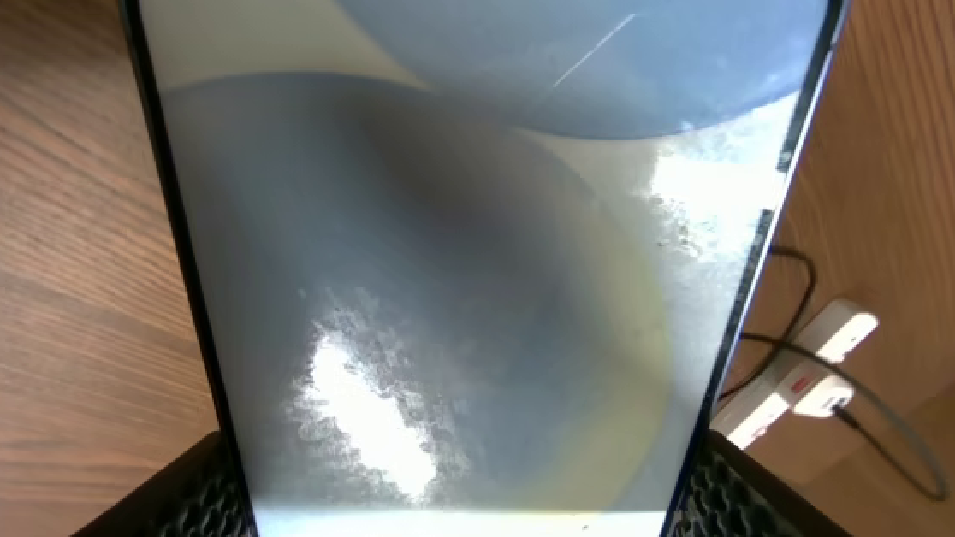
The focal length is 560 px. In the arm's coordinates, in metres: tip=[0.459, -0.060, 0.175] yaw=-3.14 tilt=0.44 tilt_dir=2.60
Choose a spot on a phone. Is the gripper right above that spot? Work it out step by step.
Phone: pixel (474, 141)
Where the gripper would land: (439, 464)
Offset right in the picture: about 0.005 m
Offset up in the picture: about 0.058 m
Picture right, in the arm's axes = (cos(yaw), sin(yaw)) = (cos(-3.14), sin(-3.14)) = (-1.000, -0.002)
Picture up, in the arm's axes = (-sin(yaw), cos(yaw)) = (0.002, -1.000)
Move = offset right * picture right + offset up * picture up = 0.005 * (-1.000, -0.002) + 0.058 * (0.002, -1.000) = (-0.005, -0.058) m
New position = tip + move = (0.459, -0.060) + (-0.005, -0.058) = (0.454, -0.118) m
Distance to move = sqrt((-0.005)^2 + (-0.058)^2) = 0.058 m
Lined up (within 0.02 m)? 0.058 >= 0.02, so no
